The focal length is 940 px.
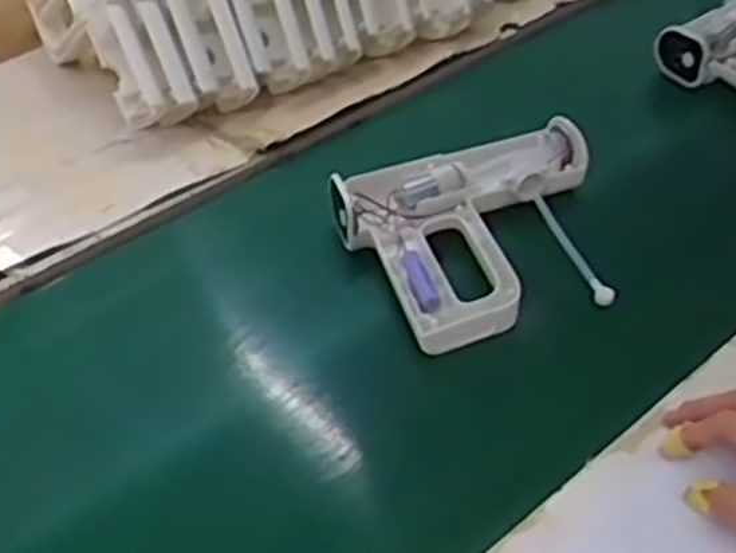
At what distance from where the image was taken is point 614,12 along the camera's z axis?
3.404 ft

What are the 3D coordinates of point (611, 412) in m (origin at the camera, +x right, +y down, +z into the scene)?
(0.178, 0.099, 0.686)

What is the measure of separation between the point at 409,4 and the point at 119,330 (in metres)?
0.474

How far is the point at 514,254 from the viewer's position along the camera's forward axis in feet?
2.329

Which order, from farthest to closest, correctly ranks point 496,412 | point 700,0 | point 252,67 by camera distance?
point 700,0, point 252,67, point 496,412

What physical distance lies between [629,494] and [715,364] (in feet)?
0.383

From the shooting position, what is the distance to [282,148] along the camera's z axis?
856 millimetres

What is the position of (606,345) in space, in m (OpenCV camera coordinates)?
(0.171, 0.049, 0.674)

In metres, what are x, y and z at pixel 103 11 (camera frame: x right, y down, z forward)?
(-0.245, -0.245, 0.874)

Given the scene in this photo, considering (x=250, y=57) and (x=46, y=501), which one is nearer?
(x=46, y=501)

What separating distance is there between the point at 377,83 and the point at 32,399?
1.457 ft

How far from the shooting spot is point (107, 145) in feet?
2.937

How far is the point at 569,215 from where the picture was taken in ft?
2.530

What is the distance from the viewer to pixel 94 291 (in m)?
0.749

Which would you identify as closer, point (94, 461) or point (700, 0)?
point (94, 461)

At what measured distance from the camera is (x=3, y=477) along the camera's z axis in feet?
2.369

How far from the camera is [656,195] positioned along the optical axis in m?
0.815

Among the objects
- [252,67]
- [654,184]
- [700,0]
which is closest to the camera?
[654,184]

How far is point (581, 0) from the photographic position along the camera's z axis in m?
1.031

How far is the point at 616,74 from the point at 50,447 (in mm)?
631

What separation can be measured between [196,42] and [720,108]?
49.7cm

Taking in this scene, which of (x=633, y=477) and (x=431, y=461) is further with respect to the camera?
(x=431, y=461)

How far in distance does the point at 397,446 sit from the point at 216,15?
0.452 m
